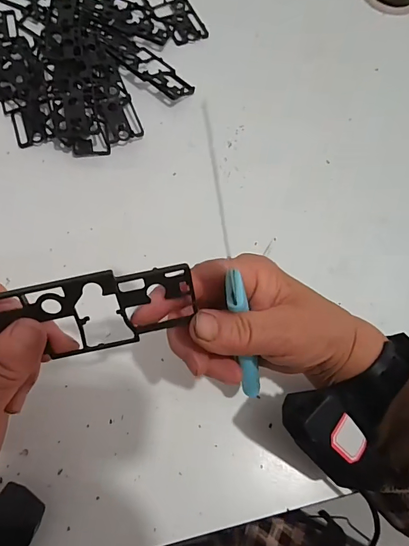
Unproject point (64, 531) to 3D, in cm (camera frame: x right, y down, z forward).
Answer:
(-9.3, 17.2, 23.5)

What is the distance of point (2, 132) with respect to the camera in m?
0.363

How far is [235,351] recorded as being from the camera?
0.623ft

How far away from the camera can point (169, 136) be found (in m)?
0.377

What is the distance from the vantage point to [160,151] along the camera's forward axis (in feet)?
1.212

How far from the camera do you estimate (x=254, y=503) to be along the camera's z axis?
0.827 ft

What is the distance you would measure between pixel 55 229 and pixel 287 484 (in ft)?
0.900

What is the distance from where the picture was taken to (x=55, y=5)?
424 millimetres

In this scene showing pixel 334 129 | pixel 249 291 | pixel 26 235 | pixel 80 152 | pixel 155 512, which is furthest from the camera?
pixel 334 129

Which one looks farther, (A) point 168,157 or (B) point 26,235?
(A) point 168,157

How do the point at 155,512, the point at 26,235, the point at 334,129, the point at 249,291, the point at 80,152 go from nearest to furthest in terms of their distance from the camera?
the point at 249,291 → the point at 155,512 → the point at 26,235 → the point at 80,152 → the point at 334,129

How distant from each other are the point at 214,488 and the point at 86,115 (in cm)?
33.4

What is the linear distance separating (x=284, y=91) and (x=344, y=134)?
0.078 meters

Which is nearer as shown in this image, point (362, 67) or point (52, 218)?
point (52, 218)

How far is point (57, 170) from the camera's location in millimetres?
352

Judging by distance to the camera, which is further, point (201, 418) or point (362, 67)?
point (362, 67)

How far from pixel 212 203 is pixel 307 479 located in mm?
237

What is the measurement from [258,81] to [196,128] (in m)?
0.096

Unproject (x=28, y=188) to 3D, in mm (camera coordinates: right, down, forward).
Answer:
(-160, -76, 344)

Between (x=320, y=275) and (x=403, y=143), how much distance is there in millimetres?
181

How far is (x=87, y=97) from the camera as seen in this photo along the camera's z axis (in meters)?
0.361

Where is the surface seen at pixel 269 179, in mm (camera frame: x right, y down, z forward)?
(61, -87, 366)

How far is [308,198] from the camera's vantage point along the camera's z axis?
36.4 centimetres
